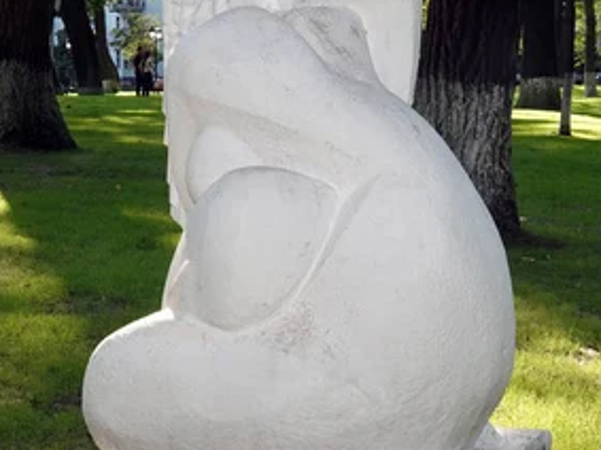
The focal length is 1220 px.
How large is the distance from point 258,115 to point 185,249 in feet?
1.62

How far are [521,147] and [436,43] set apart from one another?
9.68 meters

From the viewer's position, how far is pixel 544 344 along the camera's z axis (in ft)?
22.8

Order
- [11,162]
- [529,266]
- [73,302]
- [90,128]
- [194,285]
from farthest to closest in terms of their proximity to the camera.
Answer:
[90,128]
[11,162]
[529,266]
[73,302]
[194,285]

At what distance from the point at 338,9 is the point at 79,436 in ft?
7.32

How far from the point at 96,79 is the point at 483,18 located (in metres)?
24.6

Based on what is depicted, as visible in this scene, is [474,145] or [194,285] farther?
[474,145]

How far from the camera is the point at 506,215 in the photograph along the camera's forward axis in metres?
10.0

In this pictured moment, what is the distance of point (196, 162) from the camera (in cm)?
382

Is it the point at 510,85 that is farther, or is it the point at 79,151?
the point at 79,151

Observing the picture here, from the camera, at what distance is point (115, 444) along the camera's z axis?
3.88 m

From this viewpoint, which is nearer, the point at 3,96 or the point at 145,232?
the point at 145,232

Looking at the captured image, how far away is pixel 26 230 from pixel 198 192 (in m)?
6.22

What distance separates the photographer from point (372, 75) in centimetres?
405

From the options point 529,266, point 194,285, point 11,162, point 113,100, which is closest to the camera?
point 194,285

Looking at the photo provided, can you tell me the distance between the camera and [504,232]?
1001 cm

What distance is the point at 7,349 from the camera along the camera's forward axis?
6436mm

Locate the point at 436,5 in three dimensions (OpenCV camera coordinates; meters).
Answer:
(1.04, -1.69, 9.33)

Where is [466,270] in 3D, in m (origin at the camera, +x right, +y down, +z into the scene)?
(0.48, 0.13, 3.56)

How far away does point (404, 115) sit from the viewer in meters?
3.74

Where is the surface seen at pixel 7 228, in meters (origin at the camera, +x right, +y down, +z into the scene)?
(-2.37, 0.03, 9.82)

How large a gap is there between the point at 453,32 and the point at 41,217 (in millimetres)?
3802

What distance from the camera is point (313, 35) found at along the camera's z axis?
3916 mm
